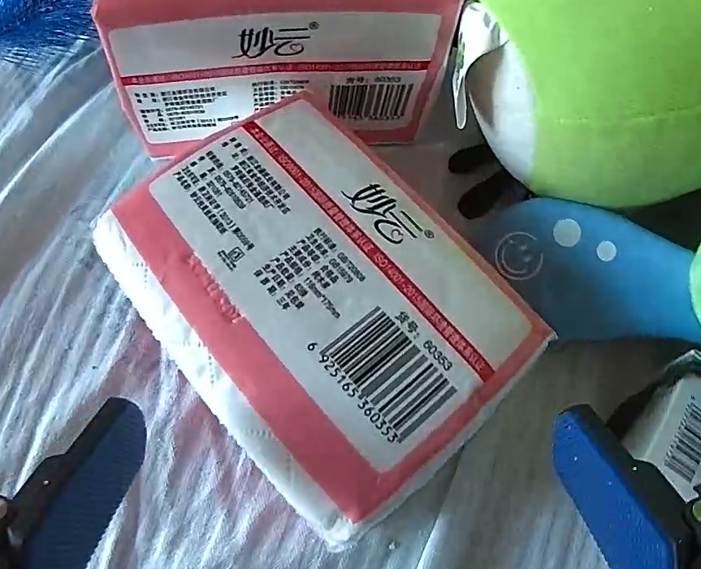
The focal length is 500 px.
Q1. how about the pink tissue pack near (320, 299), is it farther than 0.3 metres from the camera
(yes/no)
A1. No.

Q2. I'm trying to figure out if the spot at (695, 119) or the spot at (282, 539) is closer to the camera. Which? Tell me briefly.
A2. The spot at (695, 119) is closer.

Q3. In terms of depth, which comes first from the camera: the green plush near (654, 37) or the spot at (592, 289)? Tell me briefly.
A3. The green plush near (654, 37) sits closer.

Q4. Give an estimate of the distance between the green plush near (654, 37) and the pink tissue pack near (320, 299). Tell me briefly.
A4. Estimated: 0.118 metres.

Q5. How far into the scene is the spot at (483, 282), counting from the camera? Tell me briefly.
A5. Maybe 0.135 metres.

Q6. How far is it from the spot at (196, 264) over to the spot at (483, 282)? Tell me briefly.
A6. Roughly 0.078 metres in a straight line.

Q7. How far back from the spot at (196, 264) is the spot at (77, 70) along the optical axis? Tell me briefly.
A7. The spot at (77, 70) sits 0.084 metres further back.

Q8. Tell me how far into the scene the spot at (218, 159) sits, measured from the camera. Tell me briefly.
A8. It's about 0.142 metres away.

